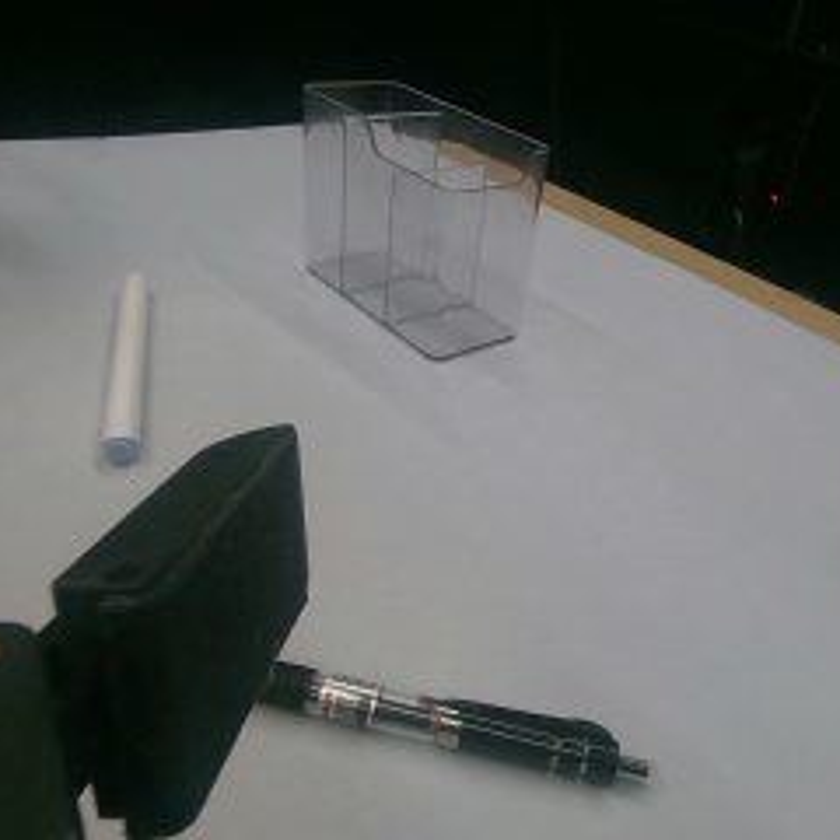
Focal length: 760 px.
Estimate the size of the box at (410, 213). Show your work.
Physical size: about 12.5 cm
Edge pixels: (391, 326), (431, 99)
Apparent size = sqrt((431 - 391)^2 + (326 - 99)^2) = 230 px
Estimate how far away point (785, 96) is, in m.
2.02
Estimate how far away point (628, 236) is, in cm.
62.2
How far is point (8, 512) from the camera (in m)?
0.25
